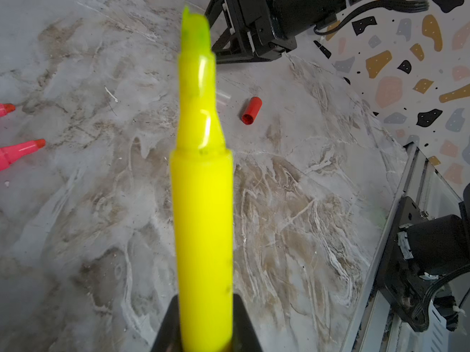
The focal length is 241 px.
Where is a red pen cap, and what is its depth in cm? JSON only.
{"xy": [252, 110], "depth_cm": 29.9}
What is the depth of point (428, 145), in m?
0.53
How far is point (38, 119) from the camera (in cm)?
18.8
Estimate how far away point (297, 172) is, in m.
0.31
